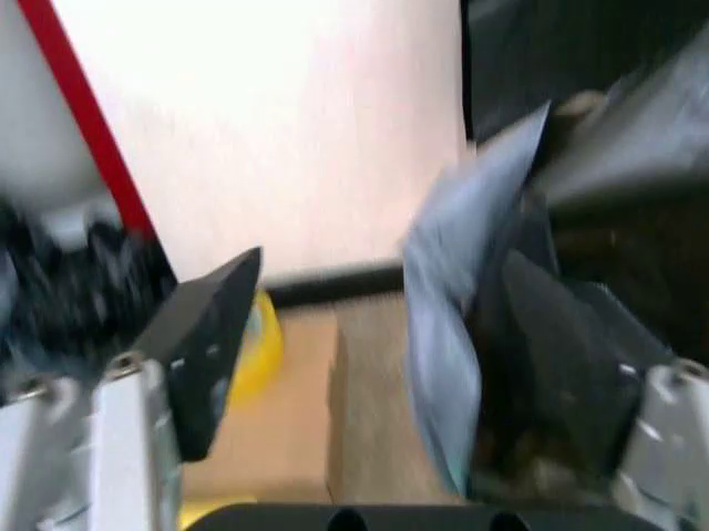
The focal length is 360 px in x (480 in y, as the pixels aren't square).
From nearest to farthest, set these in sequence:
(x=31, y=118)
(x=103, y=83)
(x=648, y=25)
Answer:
(x=648, y=25)
(x=103, y=83)
(x=31, y=118)

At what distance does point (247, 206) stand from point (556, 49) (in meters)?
0.424

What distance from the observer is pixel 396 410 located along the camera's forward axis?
0.481m

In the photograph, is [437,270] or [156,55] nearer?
[437,270]

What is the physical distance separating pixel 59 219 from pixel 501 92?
2.939ft

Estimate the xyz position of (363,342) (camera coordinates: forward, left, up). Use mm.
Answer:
(561, -16, -83)

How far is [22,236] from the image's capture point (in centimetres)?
73.2

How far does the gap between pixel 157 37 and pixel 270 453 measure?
39.7 cm

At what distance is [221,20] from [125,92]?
15.5cm

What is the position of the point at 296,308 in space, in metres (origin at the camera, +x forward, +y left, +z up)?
(0.619, 0.098, -0.047)

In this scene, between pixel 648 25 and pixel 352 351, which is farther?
pixel 352 351

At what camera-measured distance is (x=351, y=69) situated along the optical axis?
441 millimetres

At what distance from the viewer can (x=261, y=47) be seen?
0.433 meters

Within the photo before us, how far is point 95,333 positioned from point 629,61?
826 millimetres

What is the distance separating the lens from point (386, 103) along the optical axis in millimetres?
461

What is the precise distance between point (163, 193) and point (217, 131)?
4.86 inches

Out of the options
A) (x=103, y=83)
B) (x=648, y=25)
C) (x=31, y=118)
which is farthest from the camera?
(x=31, y=118)

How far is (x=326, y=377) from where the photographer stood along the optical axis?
46.2cm

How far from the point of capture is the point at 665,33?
0.374 meters

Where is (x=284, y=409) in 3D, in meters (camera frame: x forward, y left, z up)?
(0.442, 0.085, -0.128)

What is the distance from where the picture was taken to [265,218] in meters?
0.547

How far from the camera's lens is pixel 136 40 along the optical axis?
0.433m
